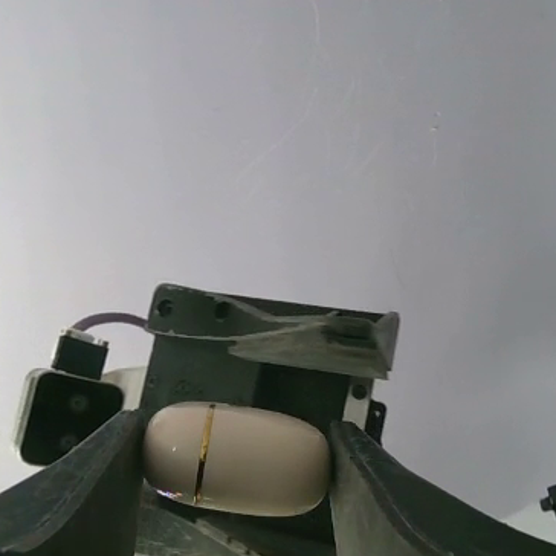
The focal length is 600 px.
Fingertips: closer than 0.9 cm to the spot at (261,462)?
no

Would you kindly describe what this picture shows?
A glossy, cream-coloured rounded object with a gold stripe is held in a gripper, with dark mechanical parts behind it and a plain pale grey surface beyond.

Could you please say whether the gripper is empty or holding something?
The gripper is holding something.

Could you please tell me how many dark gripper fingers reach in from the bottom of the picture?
Two fingers

